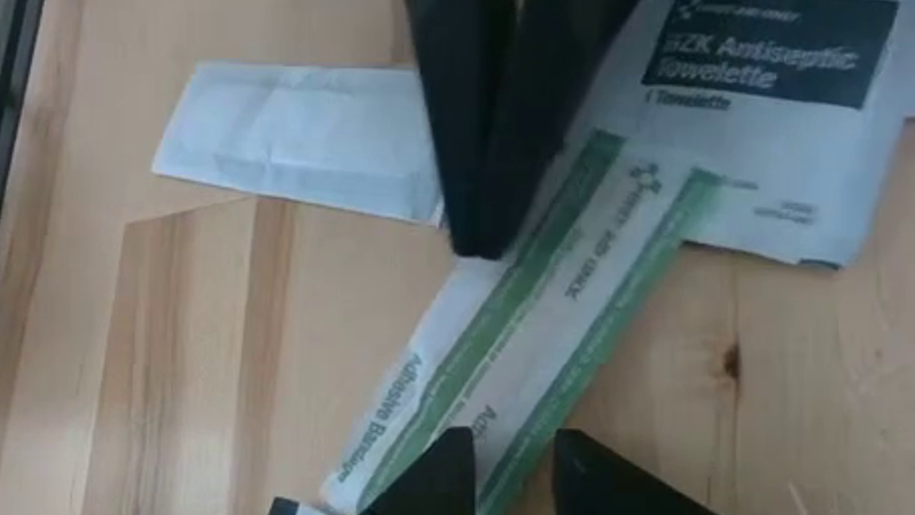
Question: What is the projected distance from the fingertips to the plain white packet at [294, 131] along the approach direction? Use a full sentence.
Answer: Only counting the approach direction, the plain white packet at [294, 131] is forward of the fingertip plane by 6.0cm.

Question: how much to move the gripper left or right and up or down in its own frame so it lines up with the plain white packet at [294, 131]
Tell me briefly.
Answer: You'd move 4.9cm to the left and 4.8cm up.

